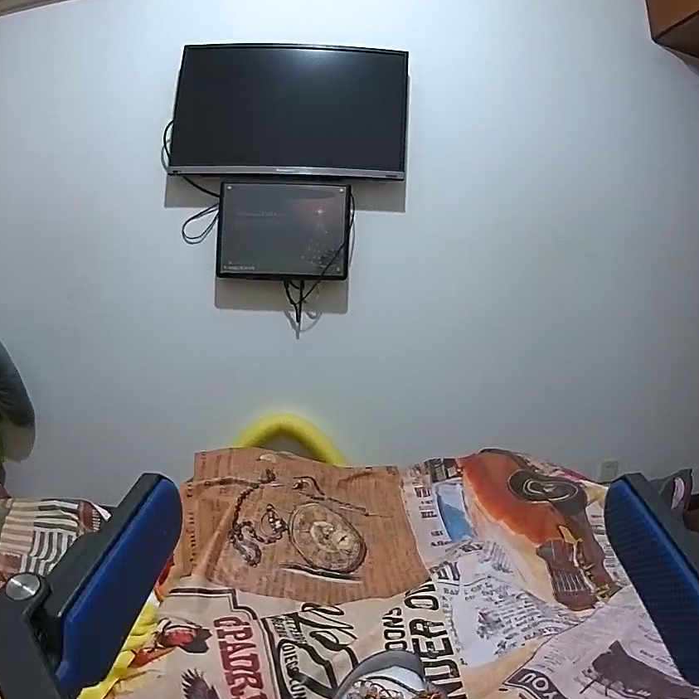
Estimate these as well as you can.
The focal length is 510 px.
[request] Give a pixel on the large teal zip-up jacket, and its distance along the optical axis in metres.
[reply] I can't tell, because I don't see any large teal zip-up jacket.
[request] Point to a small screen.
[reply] (x=283, y=232)
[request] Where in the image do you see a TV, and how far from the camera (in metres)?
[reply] (x=290, y=113), 1.43 m
